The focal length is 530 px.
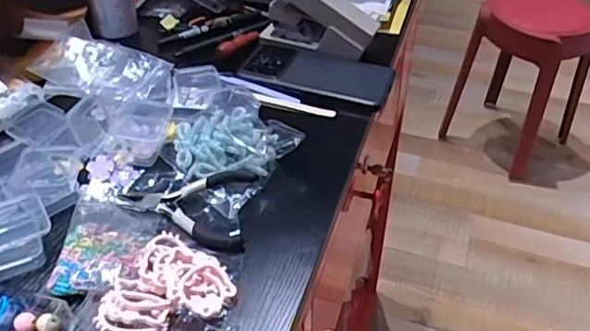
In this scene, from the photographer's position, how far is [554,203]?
143.8 cm

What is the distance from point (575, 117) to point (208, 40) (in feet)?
4.380

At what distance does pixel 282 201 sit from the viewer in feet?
1.492

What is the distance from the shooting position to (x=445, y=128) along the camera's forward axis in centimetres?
156.1

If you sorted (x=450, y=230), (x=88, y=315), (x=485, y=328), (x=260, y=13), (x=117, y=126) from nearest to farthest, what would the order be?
(x=88, y=315) < (x=117, y=126) < (x=260, y=13) < (x=485, y=328) < (x=450, y=230)

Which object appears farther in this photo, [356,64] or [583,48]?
[583,48]

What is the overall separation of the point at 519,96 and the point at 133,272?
1.584 meters

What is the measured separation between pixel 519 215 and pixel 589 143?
1.191ft

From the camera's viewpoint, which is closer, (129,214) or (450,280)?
(129,214)

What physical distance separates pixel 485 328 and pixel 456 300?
8.4cm

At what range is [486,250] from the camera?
1.323 m

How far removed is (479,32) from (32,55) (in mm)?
1039

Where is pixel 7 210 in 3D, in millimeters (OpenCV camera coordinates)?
(-220, 34, 407)

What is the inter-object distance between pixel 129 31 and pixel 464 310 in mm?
940

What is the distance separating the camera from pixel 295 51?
1.955 feet

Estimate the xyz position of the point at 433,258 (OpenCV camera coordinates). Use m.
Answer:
(0.344, 0.231, 1.325)

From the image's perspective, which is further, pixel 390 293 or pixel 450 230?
pixel 450 230

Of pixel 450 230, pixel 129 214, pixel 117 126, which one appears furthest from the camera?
pixel 450 230

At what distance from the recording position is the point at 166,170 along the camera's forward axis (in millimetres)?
452

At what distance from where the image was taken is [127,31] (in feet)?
2.101

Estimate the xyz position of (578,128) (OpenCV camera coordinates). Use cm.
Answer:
(82.9, -11.0, 155.6)

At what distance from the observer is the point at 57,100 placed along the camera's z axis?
20.43 inches

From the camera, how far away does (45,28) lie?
537 millimetres
